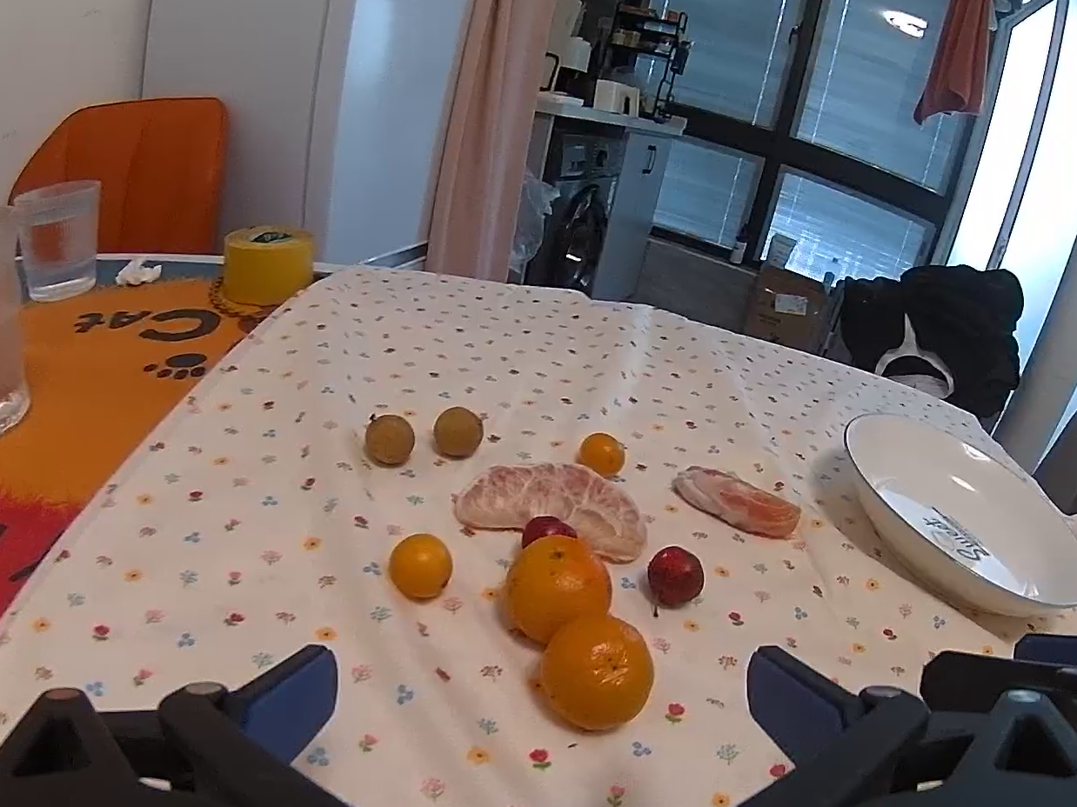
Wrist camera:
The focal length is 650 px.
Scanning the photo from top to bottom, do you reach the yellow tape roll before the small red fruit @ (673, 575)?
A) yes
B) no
A)
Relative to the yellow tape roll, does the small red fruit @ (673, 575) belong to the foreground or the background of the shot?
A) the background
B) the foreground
B)
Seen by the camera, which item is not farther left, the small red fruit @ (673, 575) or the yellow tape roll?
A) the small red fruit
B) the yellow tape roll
A)
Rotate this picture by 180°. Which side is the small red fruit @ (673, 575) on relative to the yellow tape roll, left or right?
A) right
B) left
B)
